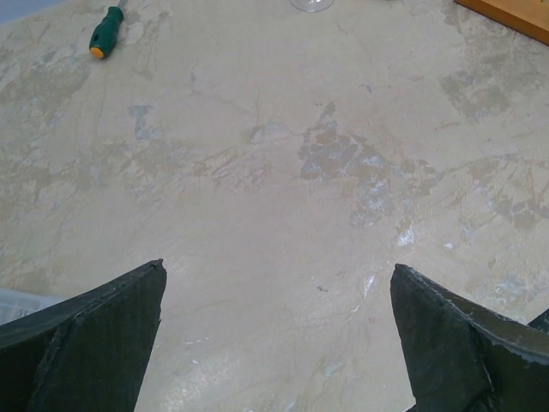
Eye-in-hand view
the surface at (407, 87) distance from lens (centimeters) = 48
camera depth of the surface at (386, 190) (centimeters) = 43
the surface at (81, 199) depth value (centimeters) = 45
the surface at (67, 357) camera range (centimeters) = 8
